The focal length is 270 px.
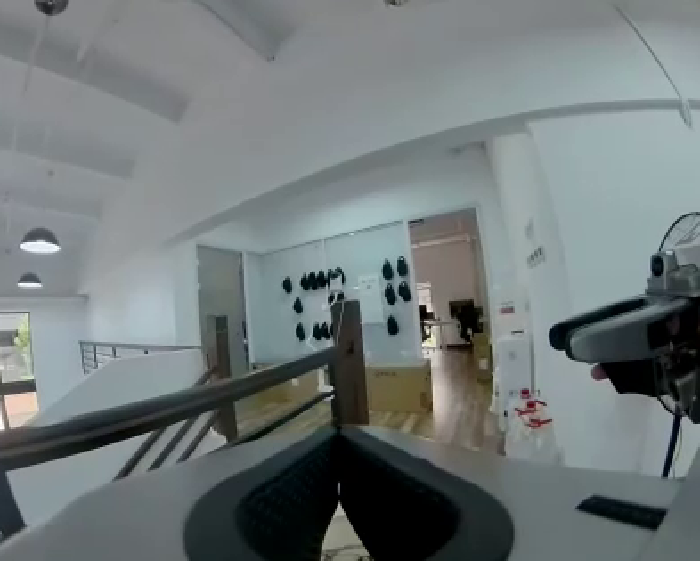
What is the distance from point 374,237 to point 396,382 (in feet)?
6.179

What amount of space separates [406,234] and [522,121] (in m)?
2.225

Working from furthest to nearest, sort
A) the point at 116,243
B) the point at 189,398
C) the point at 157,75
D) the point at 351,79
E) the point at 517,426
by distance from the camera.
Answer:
the point at 116,243, the point at 157,75, the point at 351,79, the point at 517,426, the point at 189,398

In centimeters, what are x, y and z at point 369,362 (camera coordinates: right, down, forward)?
(25.2, 102.6, 326.3)

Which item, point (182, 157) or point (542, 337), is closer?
point (542, 337)

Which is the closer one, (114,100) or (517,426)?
(517,426)

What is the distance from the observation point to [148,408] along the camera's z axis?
0.525 m

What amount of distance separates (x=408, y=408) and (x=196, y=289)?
3002 millimetres

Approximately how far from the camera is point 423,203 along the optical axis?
337.5 centimetres

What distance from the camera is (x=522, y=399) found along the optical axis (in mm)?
1611

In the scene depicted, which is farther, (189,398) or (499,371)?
(499,371)

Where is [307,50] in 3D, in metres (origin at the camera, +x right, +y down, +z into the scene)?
(-0.322, -1.905, 1.829)

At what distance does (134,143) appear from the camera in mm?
2739

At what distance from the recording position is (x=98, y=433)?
0.397m

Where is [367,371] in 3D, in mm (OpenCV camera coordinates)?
(213, 1047, 2986)

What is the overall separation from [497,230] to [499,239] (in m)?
0.108

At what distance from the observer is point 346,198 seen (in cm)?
381.9

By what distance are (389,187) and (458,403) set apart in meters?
2.887

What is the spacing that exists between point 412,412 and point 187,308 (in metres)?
2.973

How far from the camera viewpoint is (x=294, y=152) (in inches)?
71.11

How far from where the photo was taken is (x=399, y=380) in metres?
2.844

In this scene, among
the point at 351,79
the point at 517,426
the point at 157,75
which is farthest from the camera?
the point at 157,75

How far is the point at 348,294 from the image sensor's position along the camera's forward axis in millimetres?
3712
